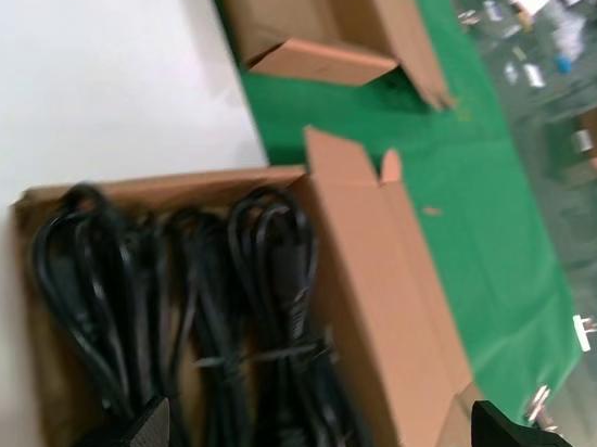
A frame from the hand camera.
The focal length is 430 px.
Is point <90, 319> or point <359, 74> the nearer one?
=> point <90, 319>
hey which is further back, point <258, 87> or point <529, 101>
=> point <529, 101>
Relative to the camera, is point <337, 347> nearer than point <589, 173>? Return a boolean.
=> true
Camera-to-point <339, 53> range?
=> 392 mm
